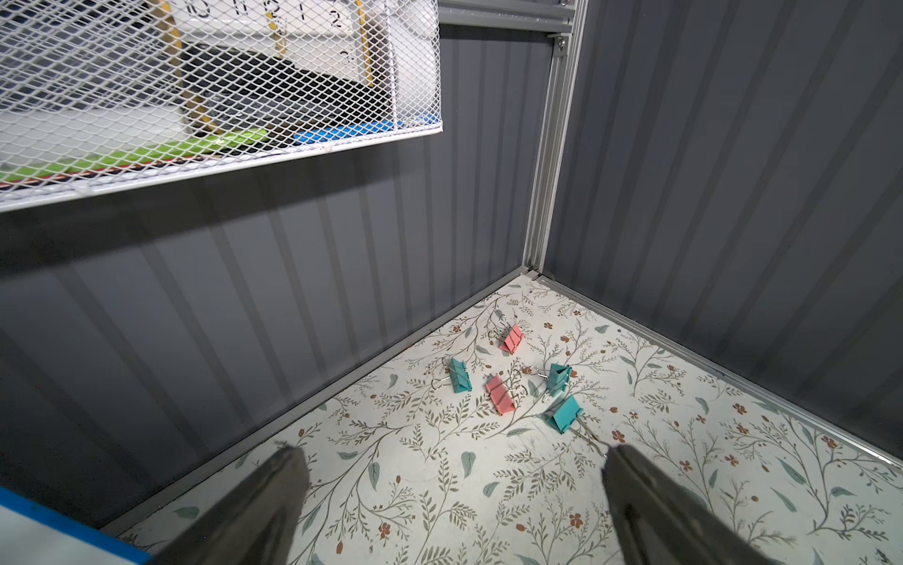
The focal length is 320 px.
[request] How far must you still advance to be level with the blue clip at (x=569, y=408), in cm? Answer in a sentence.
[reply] The along-axis distance from the fingertips to the blue clip at (x=569, y=408) works out to 26.1cm.
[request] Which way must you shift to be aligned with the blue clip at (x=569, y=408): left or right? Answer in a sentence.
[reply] Measured against the claw, the blue clip at (x=569, y=408) lies right.
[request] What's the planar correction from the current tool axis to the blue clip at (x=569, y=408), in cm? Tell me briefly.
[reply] It's 16.7cm right and 26.4cm down.
